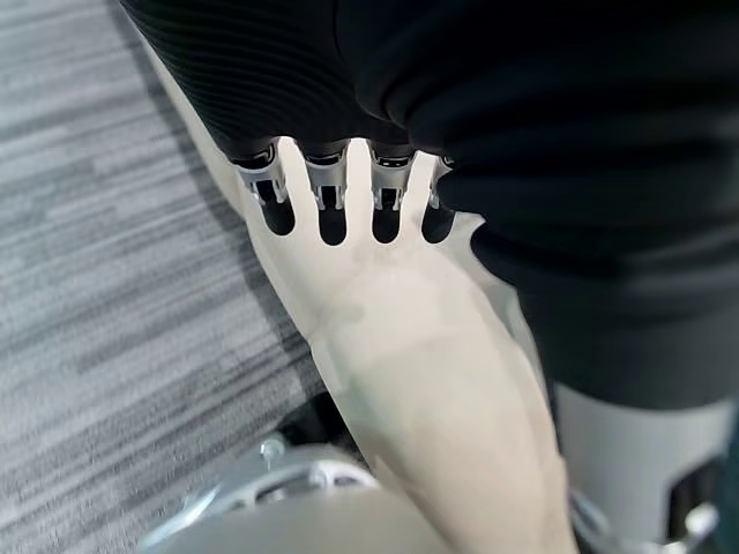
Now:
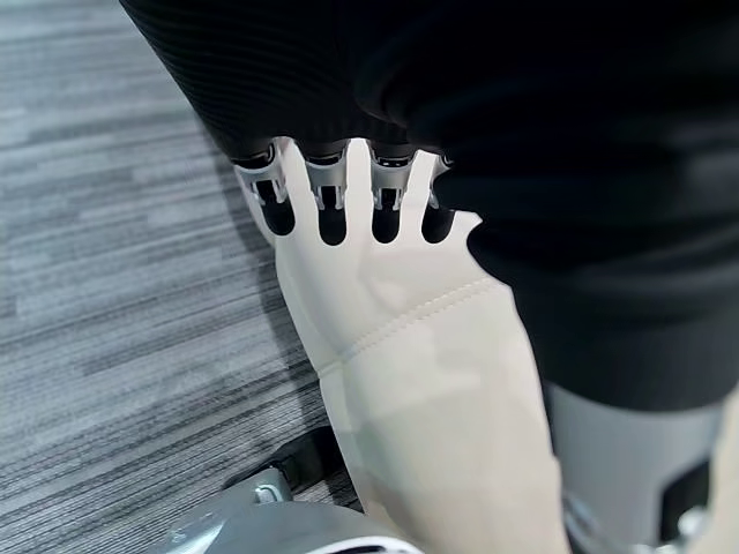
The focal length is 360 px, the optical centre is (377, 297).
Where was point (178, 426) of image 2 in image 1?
[180, 410]
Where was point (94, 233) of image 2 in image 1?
[63, 231]
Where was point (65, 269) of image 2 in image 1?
[40, 271]
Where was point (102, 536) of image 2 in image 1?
[121, 522]
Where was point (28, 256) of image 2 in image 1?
[1, 263]
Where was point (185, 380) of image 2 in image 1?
[180, 366]
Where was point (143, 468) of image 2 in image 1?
[152, 454]
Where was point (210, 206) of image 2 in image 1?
[178, 188]
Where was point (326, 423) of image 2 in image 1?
[324, 388]
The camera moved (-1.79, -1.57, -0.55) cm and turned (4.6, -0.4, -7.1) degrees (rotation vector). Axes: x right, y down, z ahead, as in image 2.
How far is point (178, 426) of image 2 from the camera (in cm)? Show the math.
Same point in image 1: (180, 410)
Lens distortion: small
Without the rotation = (180, 410) rotated by (-4.6, 0.4, 7.1) degrees = (164, 416)
Parallax in x = 164 − 178 = -14 px
Pixels from centre = 164 − 377 = -213 px
Depth = (focal length × move right − pixels from centre × move ahead) ÷ parallax = (360 × (-1.79) − (-213) × (-0.55)) ÷ (-14) = (-644.4 − 117.15) ÷ (-14) = -761.55 ÷ (-14) = 54.4 cm
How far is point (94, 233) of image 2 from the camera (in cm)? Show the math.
Same point in image 1: (63, 231)
Lens distortion: small
Without the rotation = (63, 231) rotated by (-4.6, 0.4, 7.1) degrees = (81, 224)
Parallax in x = 81 − 94 = -13 px
Pixels from centre = 81 − 377 = -296 px
Depth = (focal length × move right − pixels from centre × move ahead) ÷ parallax = (360 × (-1.79) − (-296) × (-0.55)) ÷ (-13) = (-644.4 − 162.8) ÷ (-13) = -807.2 ÷ (-13) = 62.1 cm
